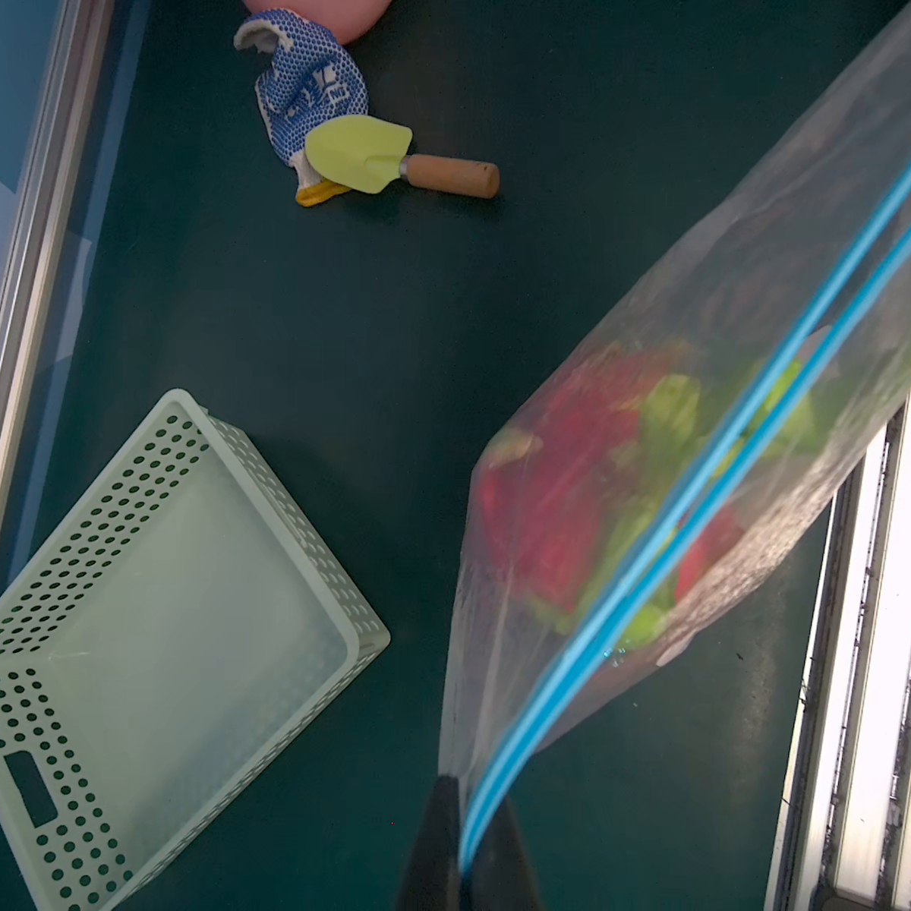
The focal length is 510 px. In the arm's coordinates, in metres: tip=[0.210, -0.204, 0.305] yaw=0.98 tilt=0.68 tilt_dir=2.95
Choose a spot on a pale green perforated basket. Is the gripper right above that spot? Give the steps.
Pale green perforated basket: pixel (181, 624)
Where the gripper would land: (578, 620)
Offset right in the image ~ -0.349 m
Offset up in the image ~ -0.010 m
Image right, in the arm's axes = (cos(yaw), sin(yaw)) = (cos(0.98), sin(0.98)) = (0.557, 0.830)
Image up, in the arm's axes = (-sin(yaw), cos(yaw)) = (-0.830, 0.557)
Move = offset right * image right + offset up * image up = -0.349 * (0.557, 0.830) + (-0.010) * (-0.830, 0.557) = (-0.186, -0.295) m
Target = tip + move = (0.210, -0.204) + (-0.186, -0.295) = (0.024, -0.499) m
Distance to move = sqrt((-0.186)**2 + (-0.295)**2) = 0.349 m
Lined up (within 0.02 m)? 0.349 >= 0.02, so no
